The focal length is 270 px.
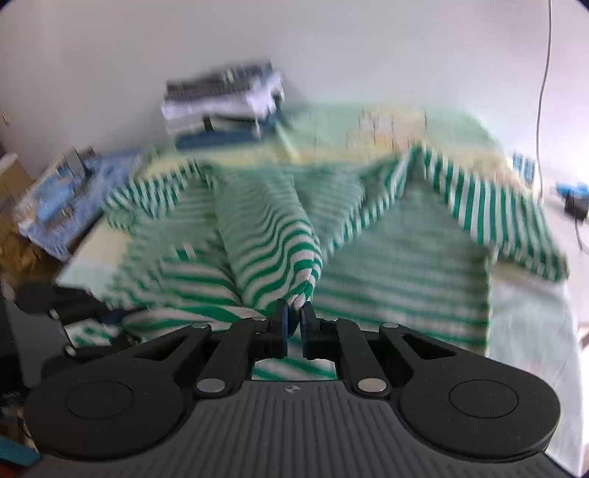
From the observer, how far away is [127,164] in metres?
0.675

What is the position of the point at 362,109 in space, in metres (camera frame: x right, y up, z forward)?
(0.155, 0.311, 0.582)

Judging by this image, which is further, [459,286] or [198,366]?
[459,286]

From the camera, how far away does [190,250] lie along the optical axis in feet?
1.109

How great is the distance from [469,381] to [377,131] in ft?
1.751

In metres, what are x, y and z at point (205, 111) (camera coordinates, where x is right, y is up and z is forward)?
(-0.186, 0.266, 0.499)

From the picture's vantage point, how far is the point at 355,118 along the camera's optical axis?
0.558 m

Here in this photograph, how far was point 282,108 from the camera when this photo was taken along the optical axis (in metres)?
0.654

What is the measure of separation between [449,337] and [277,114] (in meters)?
0.563

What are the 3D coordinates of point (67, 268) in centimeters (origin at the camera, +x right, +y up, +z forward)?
(-43.0, -5.2, 38.5)

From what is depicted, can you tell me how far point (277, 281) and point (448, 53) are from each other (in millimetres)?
615

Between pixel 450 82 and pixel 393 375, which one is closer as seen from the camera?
pixel 393 375

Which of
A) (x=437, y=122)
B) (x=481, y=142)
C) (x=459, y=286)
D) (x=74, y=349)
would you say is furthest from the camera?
(x=437, y=122)

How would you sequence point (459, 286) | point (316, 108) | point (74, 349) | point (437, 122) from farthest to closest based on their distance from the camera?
point (316, 108) > point (437, 122) > point (459, 286) > point (74, 349)

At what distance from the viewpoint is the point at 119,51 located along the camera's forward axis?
56.0 cm

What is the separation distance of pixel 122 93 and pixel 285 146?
2.134 ft

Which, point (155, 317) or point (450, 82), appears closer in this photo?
point (155, 317)

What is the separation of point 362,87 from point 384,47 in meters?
0.118

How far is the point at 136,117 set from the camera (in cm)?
74.0

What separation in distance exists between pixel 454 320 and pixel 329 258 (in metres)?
0.140

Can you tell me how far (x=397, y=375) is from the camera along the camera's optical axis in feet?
0.223

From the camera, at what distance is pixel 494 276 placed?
9.61 inches

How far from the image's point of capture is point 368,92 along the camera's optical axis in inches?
22.61
